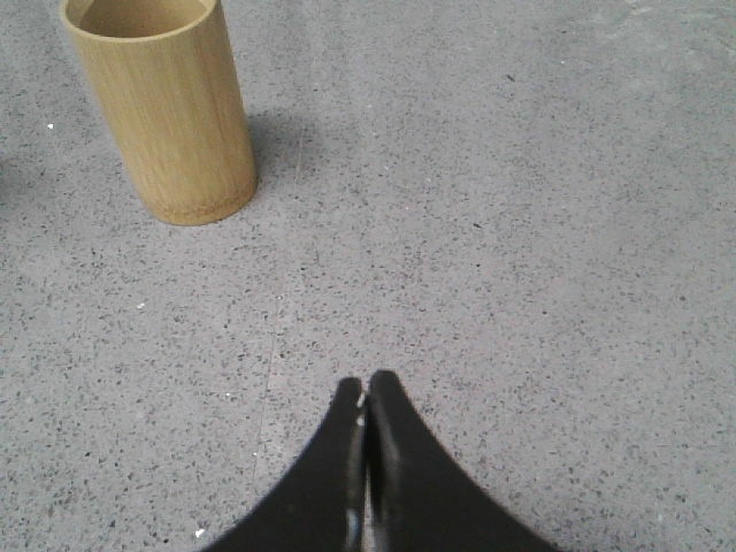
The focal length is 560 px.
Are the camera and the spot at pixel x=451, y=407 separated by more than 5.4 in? yep
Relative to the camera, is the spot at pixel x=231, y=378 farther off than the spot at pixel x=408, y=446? yep
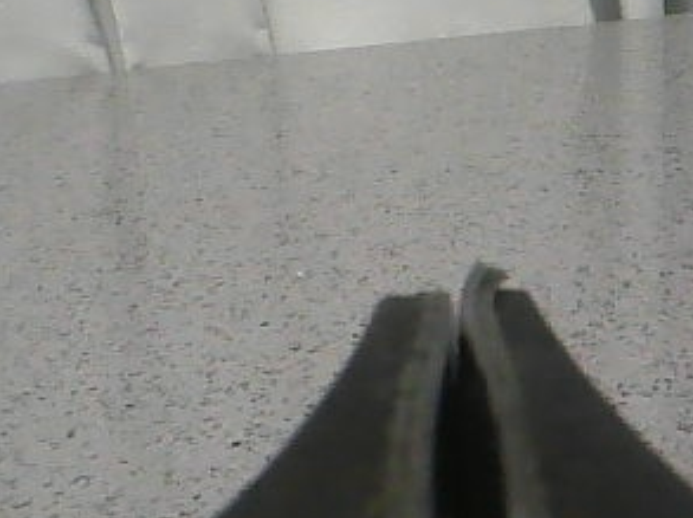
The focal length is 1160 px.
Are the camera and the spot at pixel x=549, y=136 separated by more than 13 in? yep
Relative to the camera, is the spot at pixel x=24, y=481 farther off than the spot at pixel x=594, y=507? yep
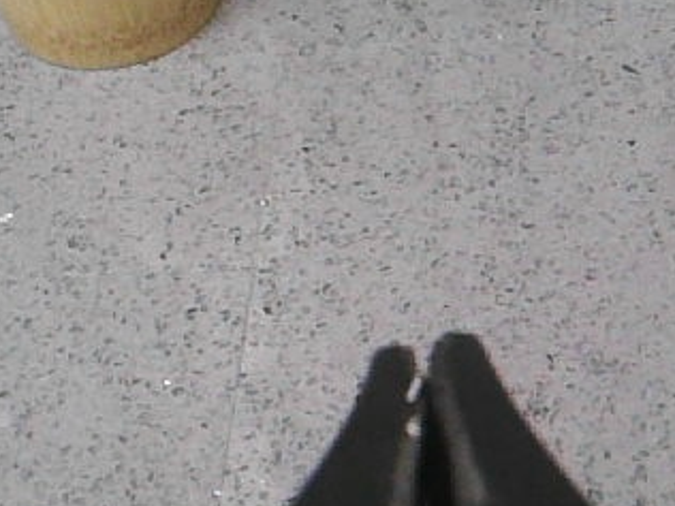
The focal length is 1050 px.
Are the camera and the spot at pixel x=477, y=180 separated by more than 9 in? yep
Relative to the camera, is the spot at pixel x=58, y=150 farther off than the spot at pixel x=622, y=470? yep
